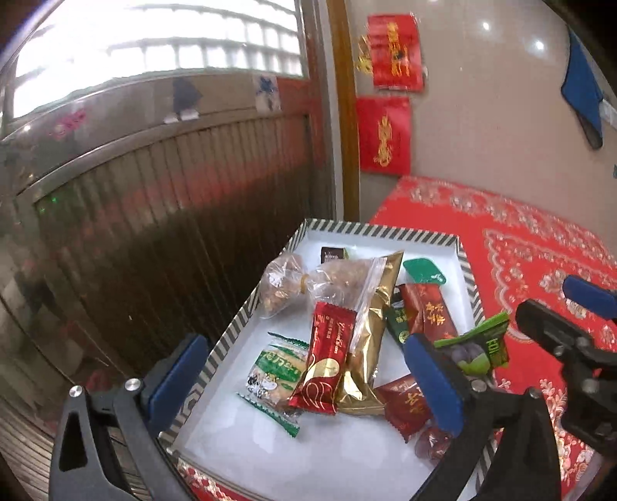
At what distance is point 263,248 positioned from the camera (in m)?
0.51

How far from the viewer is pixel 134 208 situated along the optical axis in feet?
0.81

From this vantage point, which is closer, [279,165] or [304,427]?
[304,427]

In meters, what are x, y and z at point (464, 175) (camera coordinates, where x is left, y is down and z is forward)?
(-0.493, -0.278, 0.573)

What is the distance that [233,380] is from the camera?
18.1 centimetres

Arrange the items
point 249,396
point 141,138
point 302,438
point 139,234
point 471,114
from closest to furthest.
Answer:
point 302,438
point 249,396
point 141,138
point 139,234
point 471,114

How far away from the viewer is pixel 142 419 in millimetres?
46

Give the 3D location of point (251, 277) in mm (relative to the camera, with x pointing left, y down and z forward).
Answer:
(114, 25, 495)

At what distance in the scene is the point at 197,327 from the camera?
39.1 centimetres

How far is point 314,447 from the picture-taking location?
13.3cm

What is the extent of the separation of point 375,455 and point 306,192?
0.59 meters

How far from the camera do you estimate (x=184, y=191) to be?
31.0cm

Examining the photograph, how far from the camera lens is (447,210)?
0.43 m

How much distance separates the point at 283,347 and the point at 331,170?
0.63 metres

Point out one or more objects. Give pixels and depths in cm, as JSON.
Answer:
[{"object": "green-white packet", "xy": [273, 370], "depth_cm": 16.9}, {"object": "red wrapper", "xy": [324, 362], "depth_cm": 16.1}, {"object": "gold pouch", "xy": [370, 312], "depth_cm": 19.2}, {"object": "white box", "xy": [239, 327], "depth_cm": 20.6}, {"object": "ribbed metal gate", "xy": [154, 215], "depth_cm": 27.7}]

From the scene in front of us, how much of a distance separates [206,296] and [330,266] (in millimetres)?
279

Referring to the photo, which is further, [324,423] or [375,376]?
[375,376]

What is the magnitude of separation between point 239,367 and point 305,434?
8.5 cm
